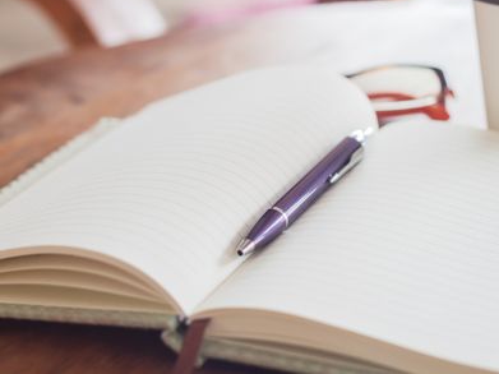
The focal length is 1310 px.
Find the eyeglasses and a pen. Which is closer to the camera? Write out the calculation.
Eyeglasses: pixel (405, 91), depth ≈ 79.2 cm
Pen: pixel (305, 193), depth ≈ 64.8 cm
Depths: 64.8 < 79.2
Answer: pen
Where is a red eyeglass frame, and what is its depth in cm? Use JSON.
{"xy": [398, 96], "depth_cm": 79.1}
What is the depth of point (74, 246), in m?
0.59
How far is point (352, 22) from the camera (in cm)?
101.9
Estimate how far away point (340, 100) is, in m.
0.72
